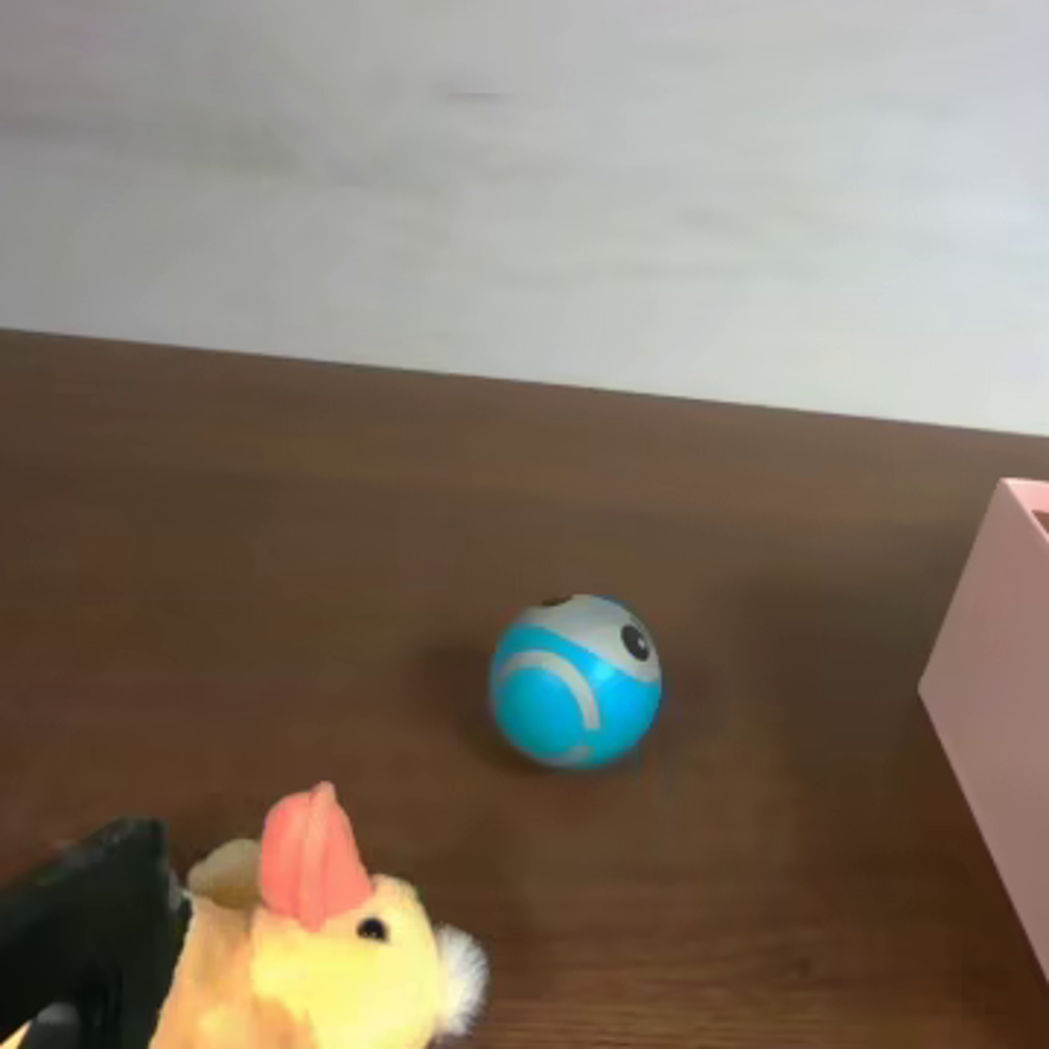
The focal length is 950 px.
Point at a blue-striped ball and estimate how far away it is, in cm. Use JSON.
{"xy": [572, 659], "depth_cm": 29.8}
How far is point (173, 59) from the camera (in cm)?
51.2
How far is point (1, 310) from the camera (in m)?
0.574
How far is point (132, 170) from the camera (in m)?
0.539
